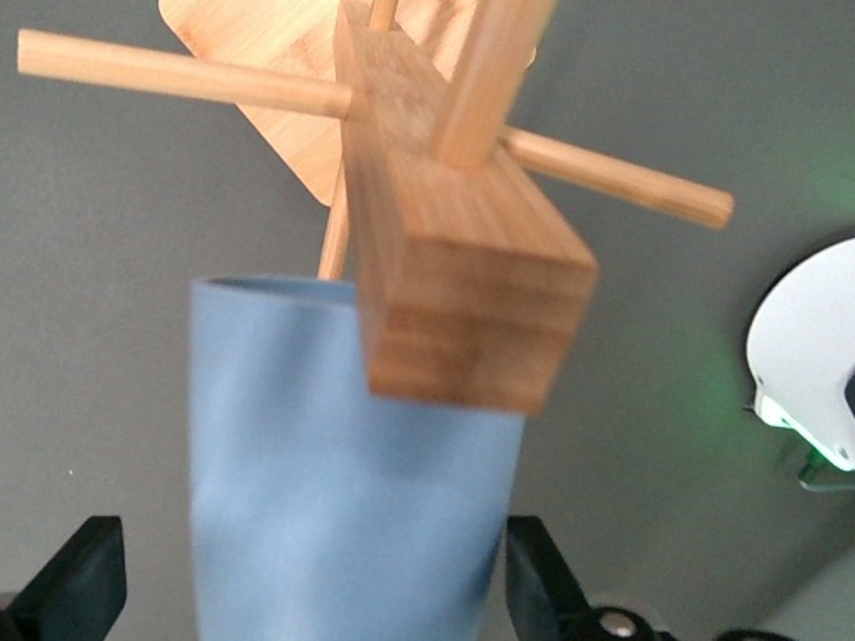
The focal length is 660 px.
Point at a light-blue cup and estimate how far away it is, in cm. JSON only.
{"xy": [349, 510], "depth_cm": 12.9}
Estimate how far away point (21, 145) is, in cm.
40.6
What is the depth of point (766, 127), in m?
0.415
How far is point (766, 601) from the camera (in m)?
0.654
